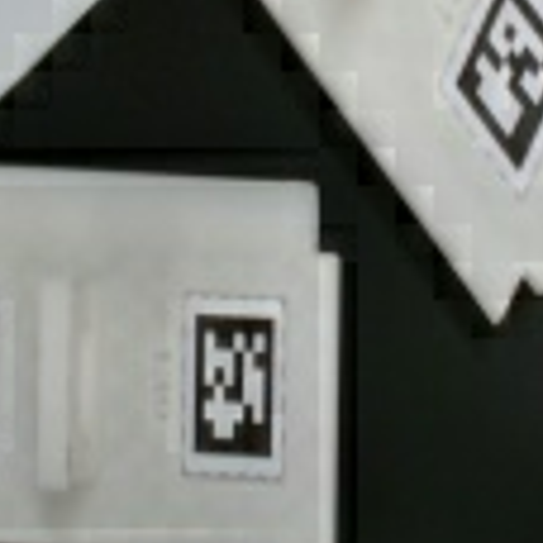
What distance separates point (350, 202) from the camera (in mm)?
196

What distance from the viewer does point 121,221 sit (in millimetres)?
195

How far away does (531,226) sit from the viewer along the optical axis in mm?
175

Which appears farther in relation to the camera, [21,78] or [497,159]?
[21,78]

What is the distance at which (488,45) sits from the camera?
17.8 centimetres

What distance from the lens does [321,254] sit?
0.186m

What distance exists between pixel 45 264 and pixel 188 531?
52mm

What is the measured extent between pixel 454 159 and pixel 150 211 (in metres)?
0.076

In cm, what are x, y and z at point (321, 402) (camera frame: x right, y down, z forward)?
(1.2, 1.8, 18.4)

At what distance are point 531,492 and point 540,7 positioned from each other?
0.068 m

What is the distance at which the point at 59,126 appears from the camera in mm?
211

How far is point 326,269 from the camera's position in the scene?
18.5 cm

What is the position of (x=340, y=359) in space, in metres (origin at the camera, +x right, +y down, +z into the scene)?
(0.018, 0.013, 0.195)

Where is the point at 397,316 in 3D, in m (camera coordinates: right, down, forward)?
(0.033, 0.007, 0.193)

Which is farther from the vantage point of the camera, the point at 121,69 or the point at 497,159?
the point at 121,69

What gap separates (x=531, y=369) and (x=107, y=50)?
12.1cm

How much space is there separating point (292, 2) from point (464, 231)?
5.3 cm

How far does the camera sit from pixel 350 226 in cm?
19.6

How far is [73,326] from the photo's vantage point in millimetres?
182

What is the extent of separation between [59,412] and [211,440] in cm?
3.5
